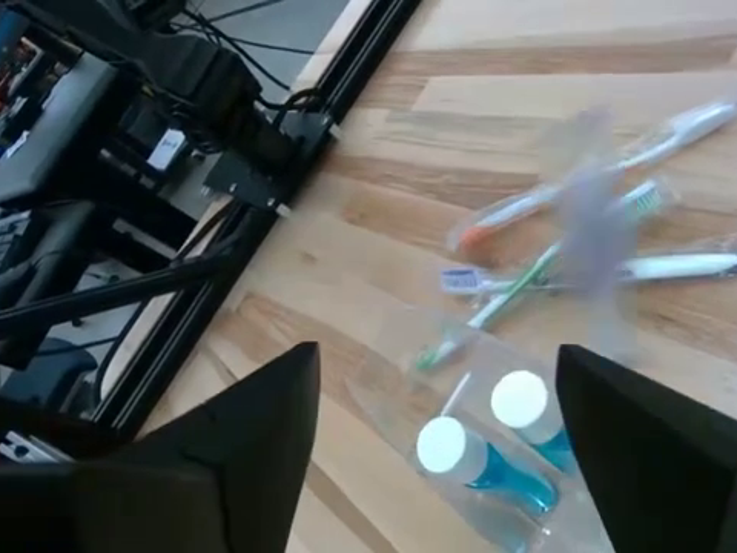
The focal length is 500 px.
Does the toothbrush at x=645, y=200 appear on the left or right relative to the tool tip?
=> right
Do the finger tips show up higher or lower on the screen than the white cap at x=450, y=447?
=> higher
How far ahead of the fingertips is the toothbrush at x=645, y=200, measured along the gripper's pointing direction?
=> 0.201 meters
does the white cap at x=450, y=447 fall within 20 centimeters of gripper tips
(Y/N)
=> Y
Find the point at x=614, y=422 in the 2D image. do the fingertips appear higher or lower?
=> higher
